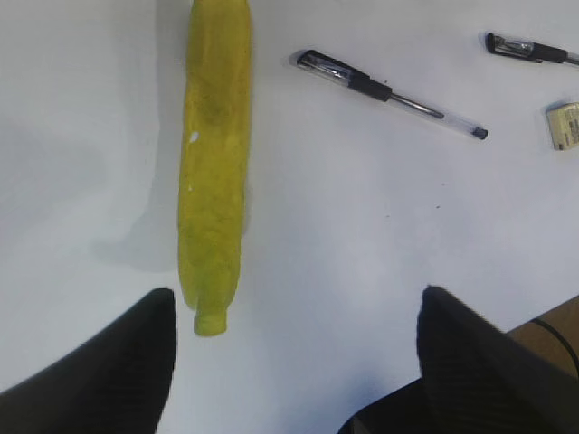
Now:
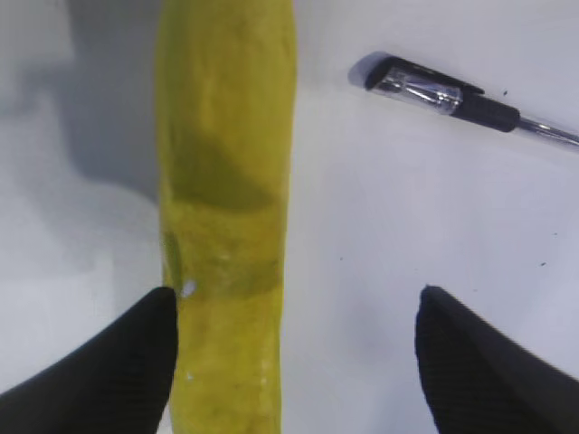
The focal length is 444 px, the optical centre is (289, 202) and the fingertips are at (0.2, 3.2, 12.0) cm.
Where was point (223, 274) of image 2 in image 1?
[213, 128]
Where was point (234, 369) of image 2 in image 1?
[215, 187]
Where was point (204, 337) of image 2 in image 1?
[200, 166]
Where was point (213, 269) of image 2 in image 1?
[207, 125]
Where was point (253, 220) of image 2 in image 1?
[230, 92]
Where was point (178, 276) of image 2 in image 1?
[189, 128]
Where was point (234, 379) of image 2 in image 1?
[215, 193]
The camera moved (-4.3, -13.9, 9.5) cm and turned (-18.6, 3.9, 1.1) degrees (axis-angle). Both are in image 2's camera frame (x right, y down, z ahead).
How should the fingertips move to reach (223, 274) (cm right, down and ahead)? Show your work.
Match in image 1: (213, 128)
Lens distortion: small
Without the rotation = (213, 128) rotated by (18.6, -3.9, -1.1) degrees = (167, -35)
Shift in y = -35 - 274 = -309 px
Pixels from centre = -35 - 202 = -237 px
Depth = (focal length * move down - pixels from centre * move ahead) / shift = (444 * (-13.9) - (-237) * 9.5) / (-309) = (-6171.6 - (-2251.5)) / (-309) = -3920.1 / (-309) = 12.7 cm
Right of the camera = (x - centre x) * depth / focal length = (223 - 289) * 12.7 / 444 = -1.9 cm
Down from the camera = (y - centre y) * depth / focal length = (274 - 202) * 12.7 / 444 = 2.1 cm
Offset = (right, down, depth) - fingertips = (-1.9, 2.1, 12.7) - (0.2, 3.2, 12.0) = (-2.1, -1.1, 0.7) cm
Between the fingers? maybe
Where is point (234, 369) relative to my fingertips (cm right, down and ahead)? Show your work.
Match in image 1: (215, 187)
Lens distortion: small
Without the rotation = (215, 187) rotated by (18.6, -3.9, -1.1) degrees = (175, 36)
Shift in y = 36 - 369 = -333 px
Pixels from centre = 36 - 202 = -166 px
Depth = (focal length * move down - pixels from centre * move ahead) / shift = (444 * (-13.9) - (-166) * 9.5) / (-333) = (-6171.6 - (-1577)) / (-333) = -4594.6 / (-333) = 13.8 cm
Right of the camera = (x - centre x) * depth / focal length = (234 - 289) * 13.8 / 444 = -1.7 cm
Down from the camera = (y - centre y) * depth / focal length = (369 - 202) * 13.8 / 444 = 5.2 cm
Offset = (right, down, depth) - fingertips = (-1.7, 5.2, 13.8) - (0.2, 3.2, 12.0) = (-1.9, 2.0, 1.8) cm
Between the fingers? no
